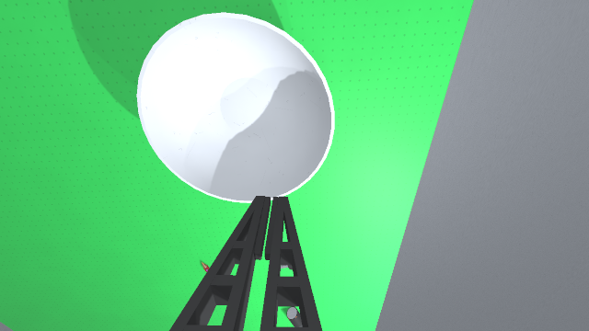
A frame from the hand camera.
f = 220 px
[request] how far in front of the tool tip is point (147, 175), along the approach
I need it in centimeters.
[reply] about 17.8 centimeters
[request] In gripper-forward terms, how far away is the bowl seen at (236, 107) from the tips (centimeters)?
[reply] about 17.6 centimeters
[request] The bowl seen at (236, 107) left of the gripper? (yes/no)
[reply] yes
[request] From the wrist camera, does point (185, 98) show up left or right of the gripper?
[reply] left
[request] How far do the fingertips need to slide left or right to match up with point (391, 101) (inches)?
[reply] right 4.8 inches
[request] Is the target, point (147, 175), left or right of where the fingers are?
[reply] left
